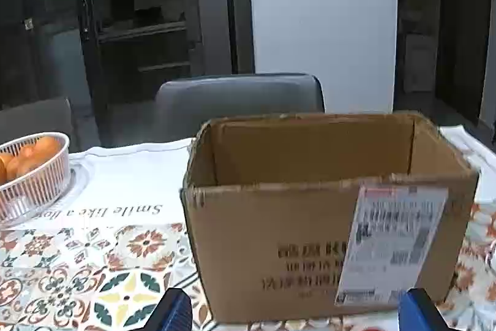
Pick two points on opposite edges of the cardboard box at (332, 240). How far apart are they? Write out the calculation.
True span ≈ 20.3 cm
Edges: (325, 115), (337, 315)
Apparent span = √((337 − 325)² + (315 − 115)²) = 200 px
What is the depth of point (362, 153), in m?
0.411
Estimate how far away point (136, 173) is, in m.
0.626
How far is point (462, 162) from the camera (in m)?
0.294
